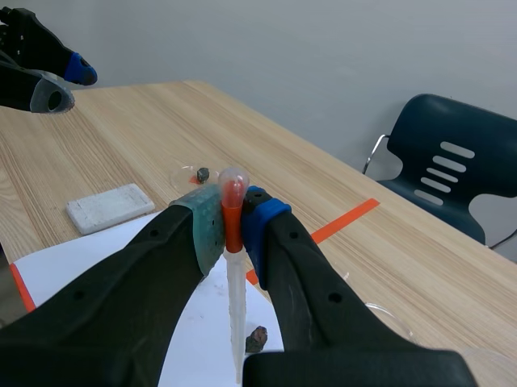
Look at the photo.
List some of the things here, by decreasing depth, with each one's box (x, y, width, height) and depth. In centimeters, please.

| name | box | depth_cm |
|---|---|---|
| dark blue chair | [363, 94, 154, 150] | 110.0 |
| clear petri dish | [170, 165, 49, 32] | 54.3 |
| dark gray rock | [196, 168, 14, 16] | 53.1 |
| orange tape strip | [246, 198, 134, 87] | 49.1 |
| white rectangular block | [66, 184, 89, 51] | 42.1 |
| clear petri dish | [365, 302, 53, 41] | 38.3 |
| orange tape strip | [10, 264, 26, 48] | 31.8 |
| brown rock | [246, 326, 21, 27] | 31.5 |
| white paper sheet | [15, 214, 268, 173] | 31.0 |

